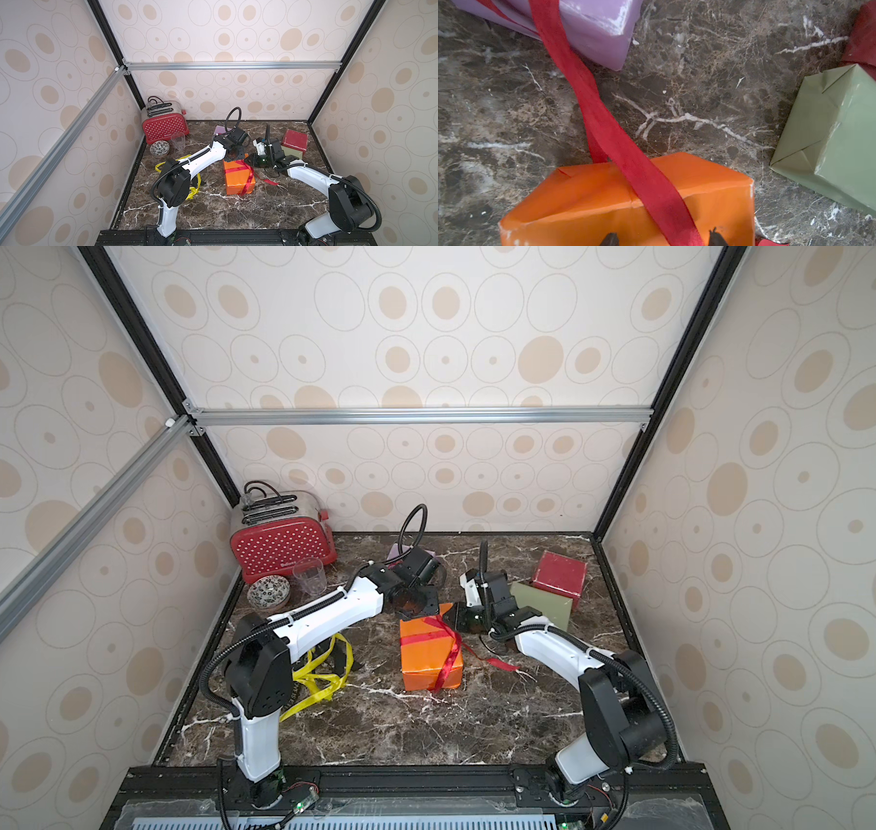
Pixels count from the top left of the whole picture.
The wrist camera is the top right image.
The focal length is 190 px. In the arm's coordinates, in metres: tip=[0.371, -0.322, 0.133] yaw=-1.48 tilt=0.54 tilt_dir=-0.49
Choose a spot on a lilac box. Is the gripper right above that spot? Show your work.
Lilac box: pixel (584, 6)
Where the gripper would land: (658, 237)
Error right in the picture ≈ -0.037 m
Error up in the picture ≈ 0.124 m
Picture right, in the arm's axes = (cos(yaw), sin(yaw)) = (cos(-1.48), sin(-1.48)) = (0.091, -0.996)
Picture up, in the arm's axes = (-sin(yaw), cos(yaw)) = (0.996, 0.091)
Move = error right × picture right + error up × picture up = -0.037 × (0.091, -0.996) + 0.124 × (0.996, 0.091) = (0.120, 0.048) m
Goal = tip + move = (0.371, -0.322) + (0.120, 0.048) = (0.491, -0.274) m
Length of the move = √(0.120² + 0.048²) = 0.129 m
Lined up (within 0.02 m)? 0.129 ≥ 0.02, so no
